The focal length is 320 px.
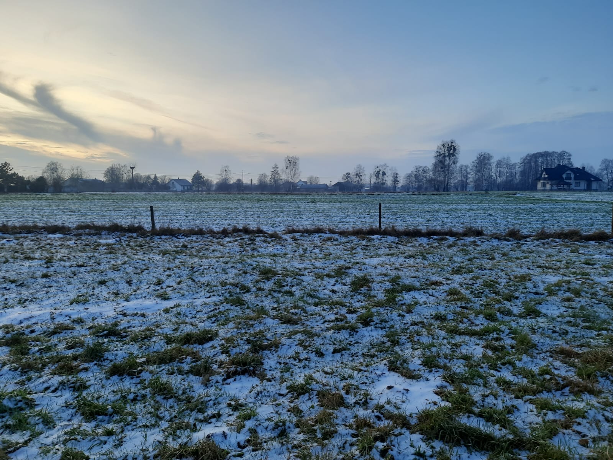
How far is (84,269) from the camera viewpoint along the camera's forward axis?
30.2 ft

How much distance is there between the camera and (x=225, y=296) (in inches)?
282

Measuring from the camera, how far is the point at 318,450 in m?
3.00

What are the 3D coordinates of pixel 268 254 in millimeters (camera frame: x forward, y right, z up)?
(11289, -1346, -868)

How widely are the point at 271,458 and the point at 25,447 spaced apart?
2448 mm

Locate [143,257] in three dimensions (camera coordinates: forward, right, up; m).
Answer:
(10.63, -5.46, -0.92)

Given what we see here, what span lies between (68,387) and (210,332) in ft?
6.47

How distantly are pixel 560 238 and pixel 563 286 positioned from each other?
8.56 meters

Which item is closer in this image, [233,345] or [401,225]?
[233,345]

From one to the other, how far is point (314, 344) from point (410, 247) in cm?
847

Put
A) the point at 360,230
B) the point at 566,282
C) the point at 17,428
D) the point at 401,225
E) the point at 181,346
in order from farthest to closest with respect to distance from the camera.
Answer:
the point at 401,225 → the point at 360,230 → the point at 566,282 → the point at 181,346 → the point at 17,428

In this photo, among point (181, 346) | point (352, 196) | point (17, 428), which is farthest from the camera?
point (352, 196)

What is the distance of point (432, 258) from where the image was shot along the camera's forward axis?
1022 centimetres

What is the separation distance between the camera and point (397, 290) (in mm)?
7191

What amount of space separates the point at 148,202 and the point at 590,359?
5045 centimetres

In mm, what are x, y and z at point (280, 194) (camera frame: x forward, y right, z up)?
(76562, -6255, 8479)

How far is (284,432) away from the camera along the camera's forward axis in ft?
10.6

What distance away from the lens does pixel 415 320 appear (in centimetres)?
579

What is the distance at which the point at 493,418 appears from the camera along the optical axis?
130 inches

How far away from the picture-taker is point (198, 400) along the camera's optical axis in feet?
12.3

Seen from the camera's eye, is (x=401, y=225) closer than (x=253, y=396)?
No

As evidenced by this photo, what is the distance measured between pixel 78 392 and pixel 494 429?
478cm

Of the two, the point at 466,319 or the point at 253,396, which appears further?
the point at 466,319
